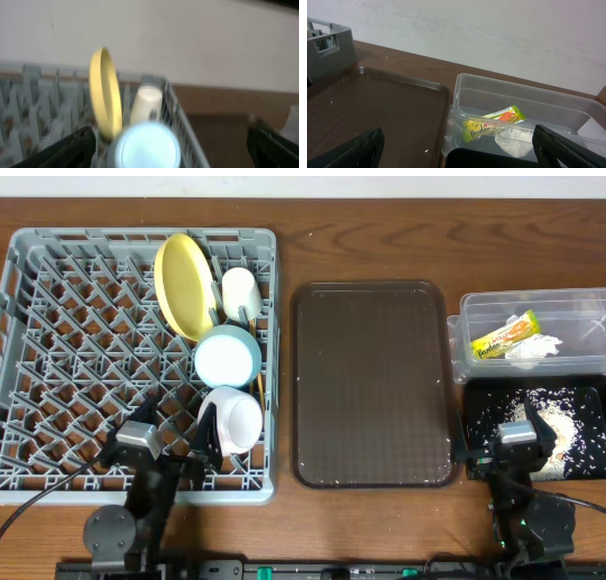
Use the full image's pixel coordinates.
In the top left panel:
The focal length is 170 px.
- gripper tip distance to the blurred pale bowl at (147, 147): 0.17 m.
